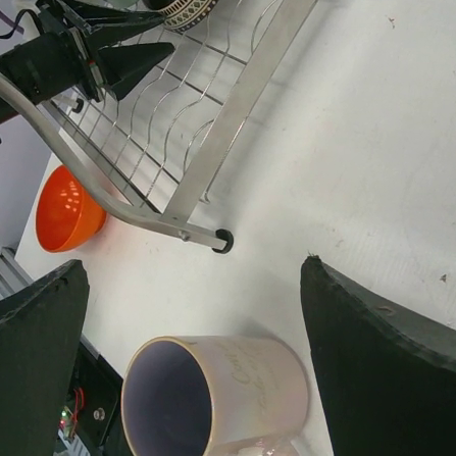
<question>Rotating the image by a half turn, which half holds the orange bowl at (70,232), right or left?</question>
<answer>Right</answer>
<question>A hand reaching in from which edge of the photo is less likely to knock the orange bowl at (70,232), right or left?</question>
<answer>Right</answer>
